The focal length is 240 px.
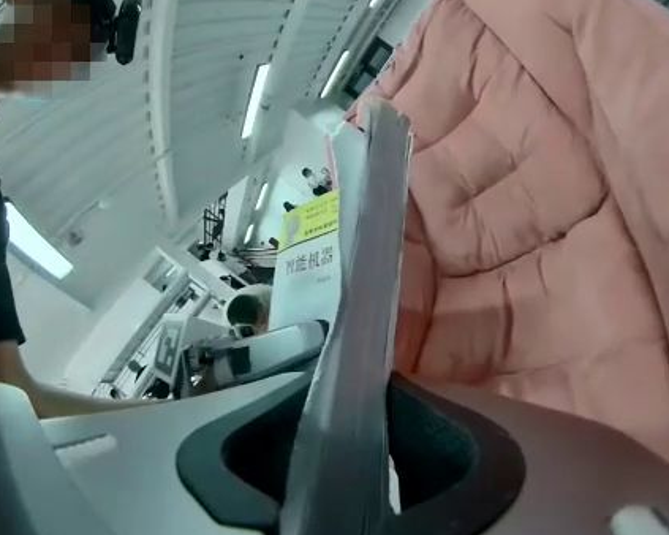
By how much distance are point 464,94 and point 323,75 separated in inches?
217.72

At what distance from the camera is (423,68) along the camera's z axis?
364 mm

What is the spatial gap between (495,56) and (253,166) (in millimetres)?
4997

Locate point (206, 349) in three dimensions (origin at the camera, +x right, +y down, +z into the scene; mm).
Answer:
(-108, 69, 185)

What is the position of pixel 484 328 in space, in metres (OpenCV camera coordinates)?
(0.247, 0.103, 0.350)

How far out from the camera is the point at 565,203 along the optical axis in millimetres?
264

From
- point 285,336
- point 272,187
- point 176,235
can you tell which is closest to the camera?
point 285,336

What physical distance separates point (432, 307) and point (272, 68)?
432.8cm

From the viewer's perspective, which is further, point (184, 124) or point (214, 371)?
point (184, 124)

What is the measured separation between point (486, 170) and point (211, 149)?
423.3 centimetres

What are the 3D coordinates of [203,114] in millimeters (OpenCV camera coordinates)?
(-1820, -2060, 2712)

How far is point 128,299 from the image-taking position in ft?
11.925

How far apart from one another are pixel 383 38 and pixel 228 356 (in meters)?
6.101

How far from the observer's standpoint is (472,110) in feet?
1.206

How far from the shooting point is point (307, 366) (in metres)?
0.167

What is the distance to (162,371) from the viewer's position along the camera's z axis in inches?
7.45

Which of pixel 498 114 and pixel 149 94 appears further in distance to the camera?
pixel 149 94

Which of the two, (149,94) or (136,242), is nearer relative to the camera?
(149,94)

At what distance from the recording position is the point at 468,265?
436 millimetres

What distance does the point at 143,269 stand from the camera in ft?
11.324

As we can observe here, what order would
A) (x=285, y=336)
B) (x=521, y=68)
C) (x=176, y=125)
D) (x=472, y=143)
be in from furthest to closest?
(x=176, y=125) → (x=472, y=143) → (x=521, y=68) → (x=285, y=336)

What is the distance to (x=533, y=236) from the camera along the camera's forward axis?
1.082 ft

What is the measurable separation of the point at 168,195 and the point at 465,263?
392.4cm
